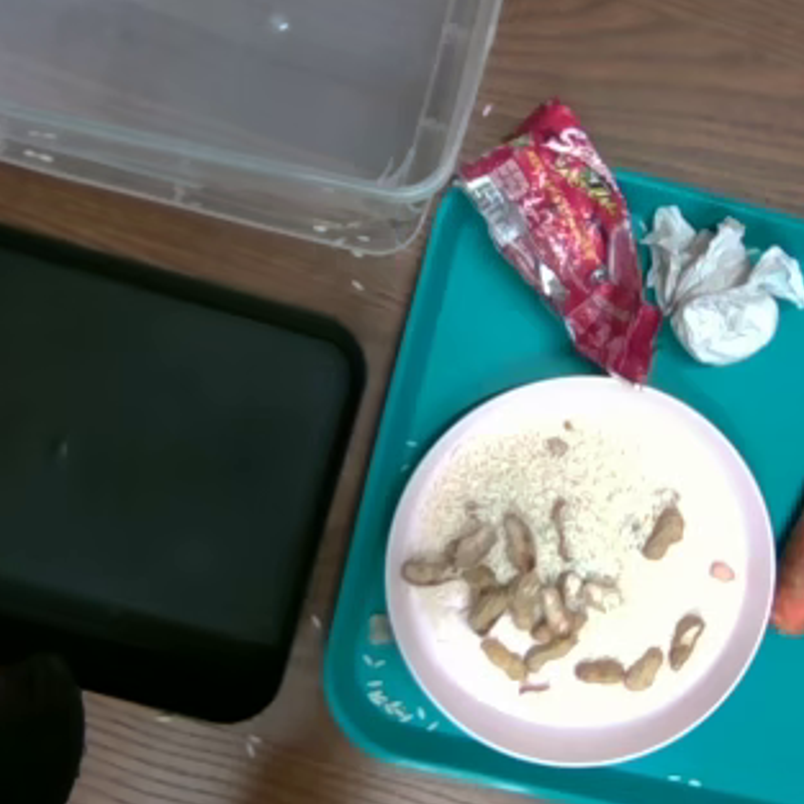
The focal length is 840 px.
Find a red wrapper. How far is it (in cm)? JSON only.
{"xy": [543, 193], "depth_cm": 38.4}
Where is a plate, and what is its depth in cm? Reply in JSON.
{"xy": [635, 723], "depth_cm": 40.8}
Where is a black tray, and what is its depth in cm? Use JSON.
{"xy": [19, 419], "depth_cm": 39.4}
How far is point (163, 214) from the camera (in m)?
0.400
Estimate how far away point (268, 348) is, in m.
0.402
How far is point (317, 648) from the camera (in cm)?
40.6
